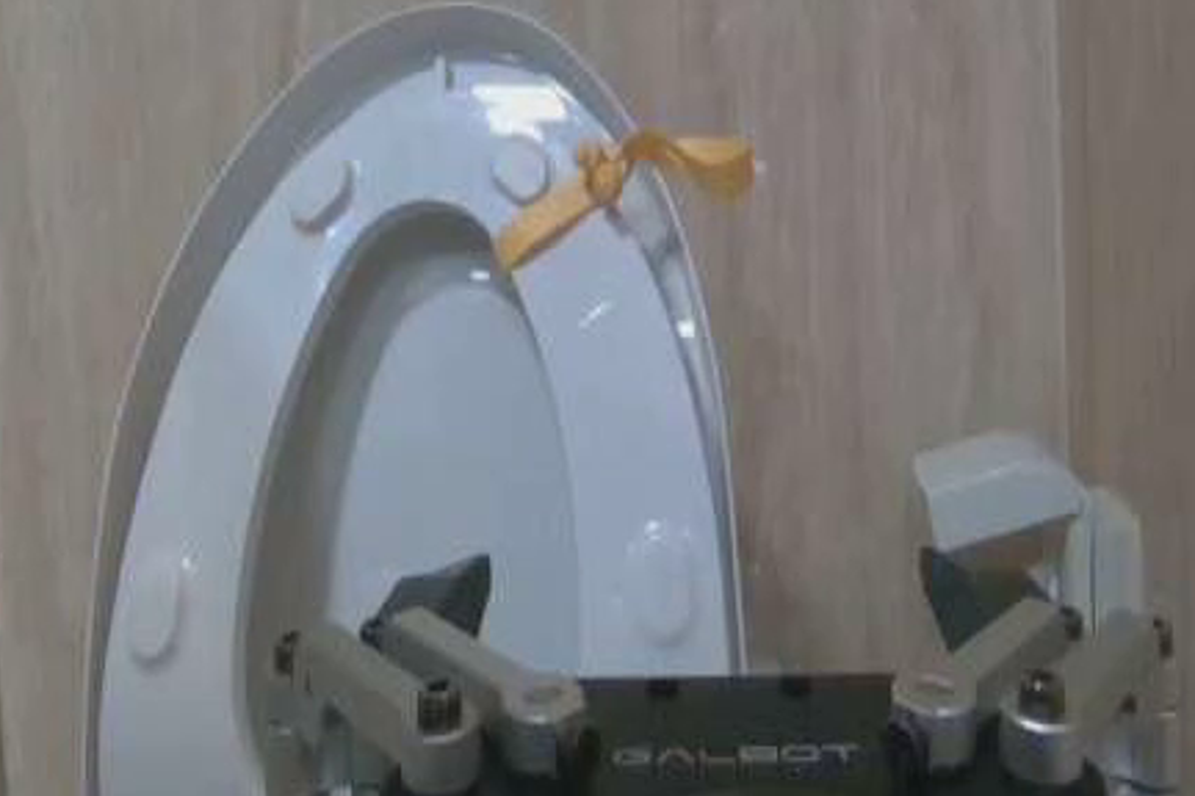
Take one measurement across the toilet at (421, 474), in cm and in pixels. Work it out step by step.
Physical size ≈ 36.2 cm
Edges: (104, 502), (726, 449)
Size in the image = √((726 - 104)² + (502 - 449)²) = 624 px
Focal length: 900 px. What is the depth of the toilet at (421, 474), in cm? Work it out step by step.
Distance from the camera = focal length × physical size / size in the image = 900 × 36.2 / 624 = 52.2 cm
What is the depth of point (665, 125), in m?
0.802
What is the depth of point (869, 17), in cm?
78.6
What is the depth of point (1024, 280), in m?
0.775
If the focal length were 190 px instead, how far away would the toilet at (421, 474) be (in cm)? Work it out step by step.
Distance from the camera = focal length × physical size / size in the image = 190 × 36.2 / 624 = 11.0 cm
